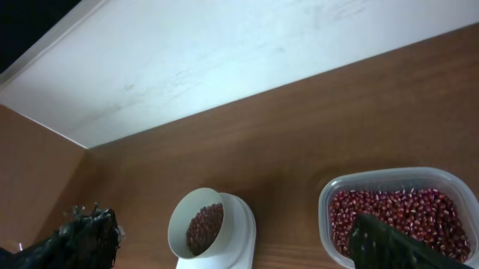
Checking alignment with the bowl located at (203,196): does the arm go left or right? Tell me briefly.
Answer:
Should be left.
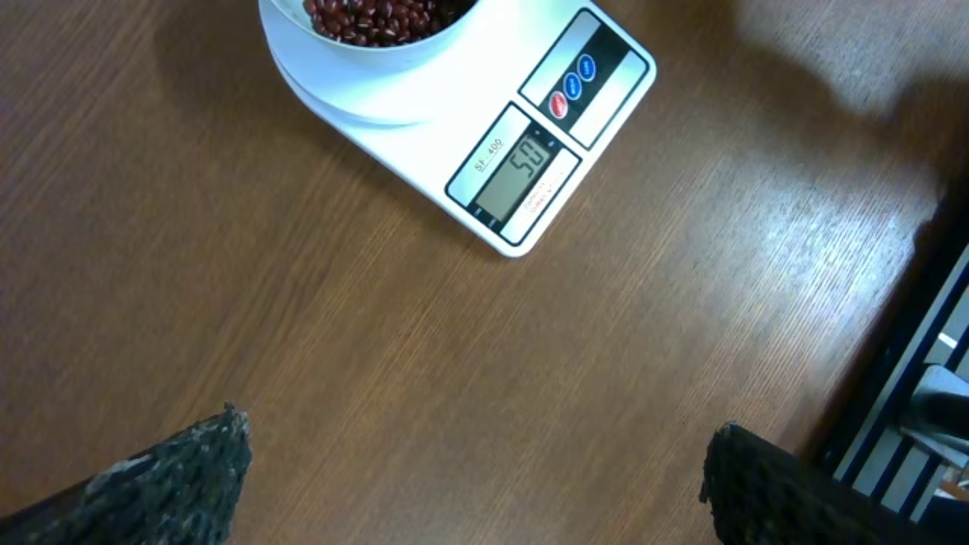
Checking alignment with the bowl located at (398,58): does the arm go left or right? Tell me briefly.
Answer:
Should be left.
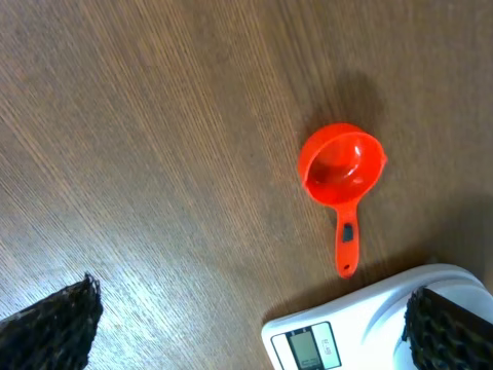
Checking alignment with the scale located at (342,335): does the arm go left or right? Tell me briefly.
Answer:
Should be right.
